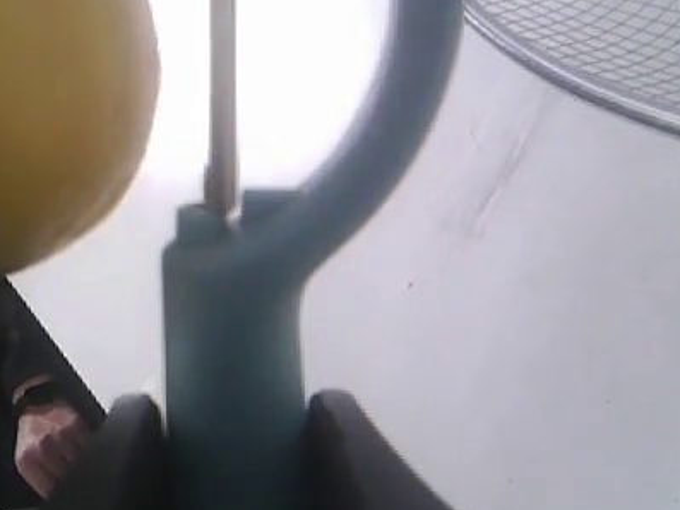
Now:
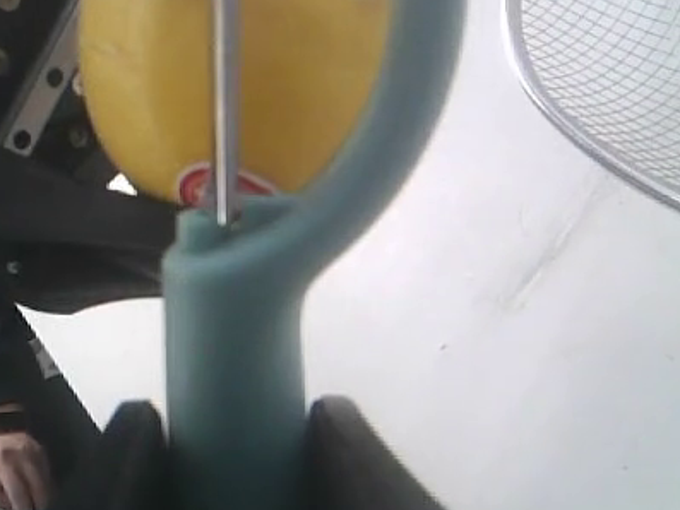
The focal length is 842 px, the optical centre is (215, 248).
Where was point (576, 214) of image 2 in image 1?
[528, 120]
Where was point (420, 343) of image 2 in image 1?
[386, 283]
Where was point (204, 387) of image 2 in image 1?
moved
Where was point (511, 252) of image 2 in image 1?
[466, 171]
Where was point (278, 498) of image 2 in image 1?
on the gripper
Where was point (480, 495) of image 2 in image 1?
[462, 444]
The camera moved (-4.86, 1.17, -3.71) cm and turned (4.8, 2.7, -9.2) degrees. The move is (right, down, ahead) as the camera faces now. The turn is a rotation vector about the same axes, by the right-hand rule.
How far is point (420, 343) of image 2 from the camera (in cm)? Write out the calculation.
Same point in image 1: (386, 283)
Lens distortion: small
Corrected for the turn = (386, 283) rotated by (-4.8, -2.7, 9.2) degrees = (333, 377)
Parallax in x = 333 − 420 = -87 px
Pixels from centre = 333 − 215 = 118 px
Depth = (focal length × move right − pixels from centre × move ahead) ÷ parallax = (842 × (-4.86) − 118 × (-3.71)) ÷ (-87) = (-4092.12 − (-437.78)) ÷ (-87) = -3654.34 ÷ (-87) = 42.0 cm
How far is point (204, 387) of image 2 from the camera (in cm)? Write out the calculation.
Same point in image 1: it moved, so can't triangulate
Estimated depth ≈ 10.0 cm
